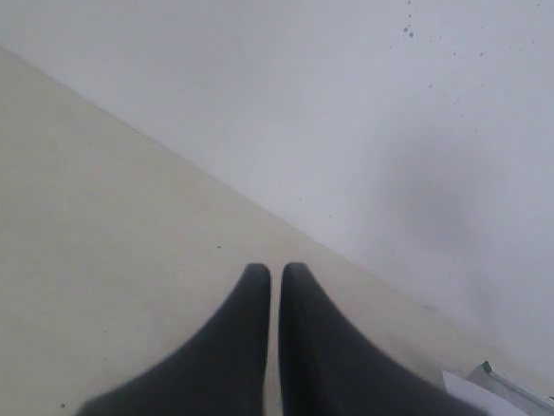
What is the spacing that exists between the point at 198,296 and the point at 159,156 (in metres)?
0.284

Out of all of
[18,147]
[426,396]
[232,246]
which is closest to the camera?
[426,396]

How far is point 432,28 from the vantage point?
1.935 ft

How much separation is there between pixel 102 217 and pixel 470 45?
49.1 cm

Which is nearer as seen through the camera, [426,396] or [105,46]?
[426,396]

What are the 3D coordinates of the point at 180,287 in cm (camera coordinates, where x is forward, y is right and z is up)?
(46.7, -9.5, -7.8)

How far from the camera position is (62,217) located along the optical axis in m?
0.456

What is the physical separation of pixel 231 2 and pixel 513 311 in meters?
0.628

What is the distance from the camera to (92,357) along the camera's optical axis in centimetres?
34.8

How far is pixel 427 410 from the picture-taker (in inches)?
2.22

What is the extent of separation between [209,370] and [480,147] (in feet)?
2.155

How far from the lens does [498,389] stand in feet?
1.899

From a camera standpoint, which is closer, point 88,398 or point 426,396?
point 426,396

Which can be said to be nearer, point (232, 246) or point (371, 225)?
point (232, 246)

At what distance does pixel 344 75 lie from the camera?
24.76 inches

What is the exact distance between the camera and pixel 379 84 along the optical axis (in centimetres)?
62.8

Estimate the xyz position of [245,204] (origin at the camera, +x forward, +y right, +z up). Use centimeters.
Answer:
(70.9, -4.8, 0.5)

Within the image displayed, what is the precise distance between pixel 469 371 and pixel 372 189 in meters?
0.286

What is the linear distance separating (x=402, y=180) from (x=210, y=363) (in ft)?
2.111

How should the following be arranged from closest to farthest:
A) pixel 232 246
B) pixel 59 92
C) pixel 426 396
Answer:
pixel 426 396
pixel 232 246
pixel 59 92

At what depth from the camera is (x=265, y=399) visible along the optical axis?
1.344 ft

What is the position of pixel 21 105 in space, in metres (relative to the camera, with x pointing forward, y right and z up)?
(0.584, -0.317, 0.127)

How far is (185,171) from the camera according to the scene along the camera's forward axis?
68.9 centimetres
